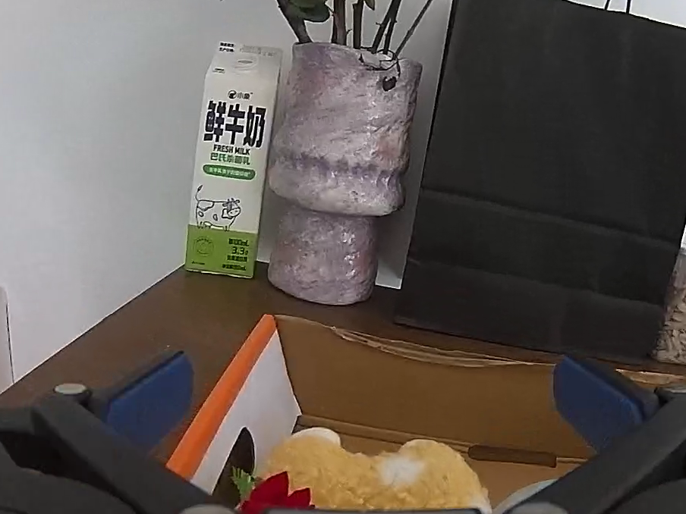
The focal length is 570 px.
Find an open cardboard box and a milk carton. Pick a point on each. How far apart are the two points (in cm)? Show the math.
Open cardboard box: at (426, 375), depth ≈ 32.2 cm
Milk carton: at (232, 163), depth ≈ 53.8 cm
Offset in the image plane ≈ 22.1 cm
Depth offset = 53.8 - 32.2 = 21.6 cm
Distance = sqrt(offset in the image plane^2 + depth offset^2) = sqrt(22.1^2 + 21.6^2) = 30.9 cm
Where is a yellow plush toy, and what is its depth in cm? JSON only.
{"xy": [372, 474], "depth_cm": 21.8}
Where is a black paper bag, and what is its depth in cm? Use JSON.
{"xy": [562, 178], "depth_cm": 49.1}
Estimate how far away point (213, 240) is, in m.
0.55
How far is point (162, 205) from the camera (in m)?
0.66
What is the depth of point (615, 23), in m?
0.47
